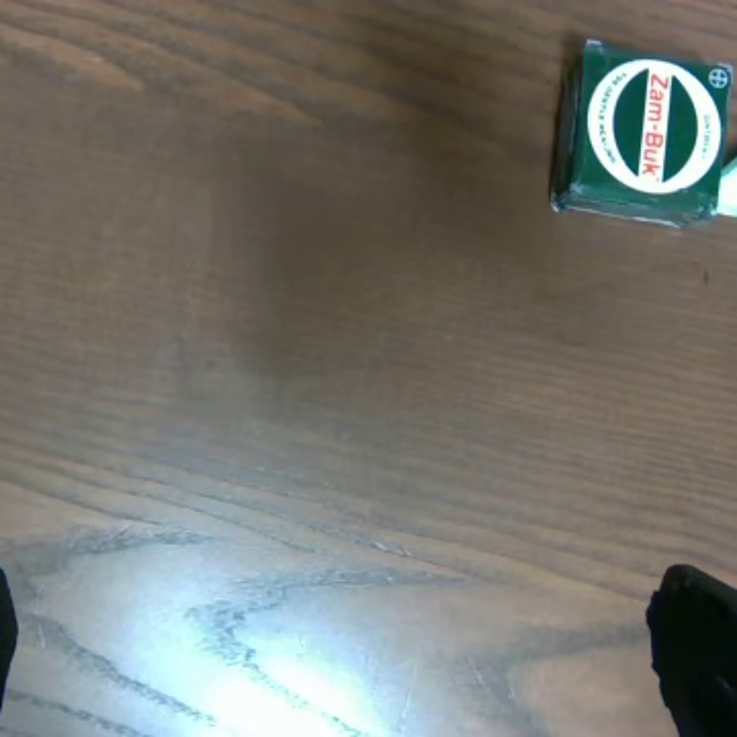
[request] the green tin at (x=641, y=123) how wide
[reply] 2.5 inches
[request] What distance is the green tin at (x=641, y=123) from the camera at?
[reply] 10.4 inches
